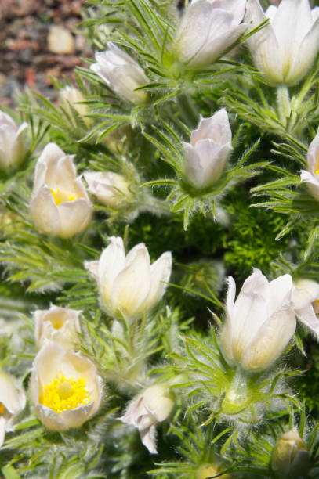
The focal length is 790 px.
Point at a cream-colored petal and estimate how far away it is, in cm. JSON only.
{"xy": [132, 282], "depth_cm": 36.5}
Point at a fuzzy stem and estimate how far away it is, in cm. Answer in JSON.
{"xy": [283, 103], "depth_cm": 39.1}
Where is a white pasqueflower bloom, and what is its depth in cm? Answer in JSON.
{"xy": [258, 321], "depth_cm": 33.7}
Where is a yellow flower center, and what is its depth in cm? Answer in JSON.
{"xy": [65, 394], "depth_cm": 37.5}
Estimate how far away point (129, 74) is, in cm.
38.0
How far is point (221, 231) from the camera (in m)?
0.453
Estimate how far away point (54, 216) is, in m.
0.400
